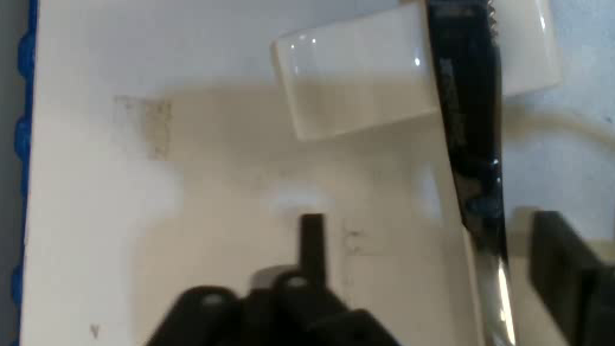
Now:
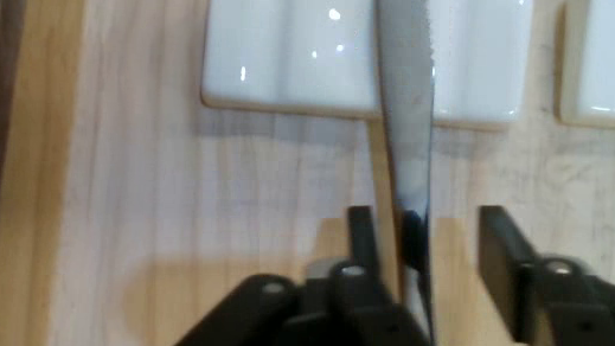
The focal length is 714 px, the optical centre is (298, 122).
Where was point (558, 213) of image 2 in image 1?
out of view
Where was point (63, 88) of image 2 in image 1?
out of view
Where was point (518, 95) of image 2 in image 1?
out of view
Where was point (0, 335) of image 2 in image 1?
out of view
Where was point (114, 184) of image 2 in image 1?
out of view
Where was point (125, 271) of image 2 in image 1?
out of view
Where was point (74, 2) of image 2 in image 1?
out of view
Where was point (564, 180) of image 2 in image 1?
out of view
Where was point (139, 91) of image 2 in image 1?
out of view
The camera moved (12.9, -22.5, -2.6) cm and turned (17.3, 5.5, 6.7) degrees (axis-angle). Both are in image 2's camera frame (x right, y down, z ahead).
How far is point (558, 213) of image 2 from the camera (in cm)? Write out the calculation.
Match in image 1: out of view, so can't triangulate
Depth by eye: about 23.7 cm
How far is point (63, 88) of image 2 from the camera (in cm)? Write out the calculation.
Match in image 1: out of view, so can't triangulate
Depth by eye: about 25.4 cm
